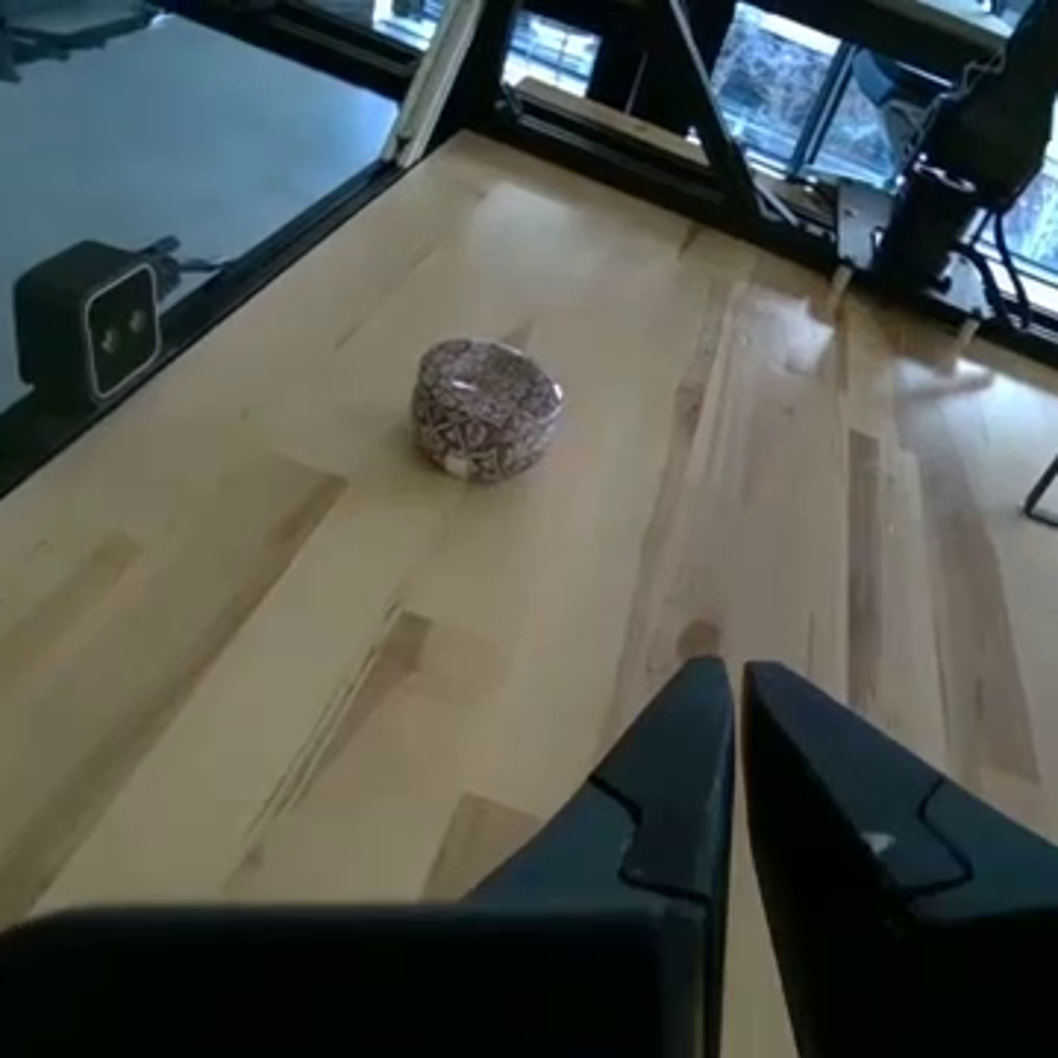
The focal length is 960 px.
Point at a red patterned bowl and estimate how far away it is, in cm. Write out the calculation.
Position in the image: (486, 398)
Edge pixels: (416, 396), (556, 427)
Size in the image = √((556 − 416)² + (427 − 396)²) = 143 px
True size ≈ 6.1 cm
Depth = focal length × true size ÷ size in the image = 960 × 6.1 ÷ 143 = 41.0 cm
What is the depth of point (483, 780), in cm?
31.6
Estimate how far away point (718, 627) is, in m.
0.408
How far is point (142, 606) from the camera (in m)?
0.320
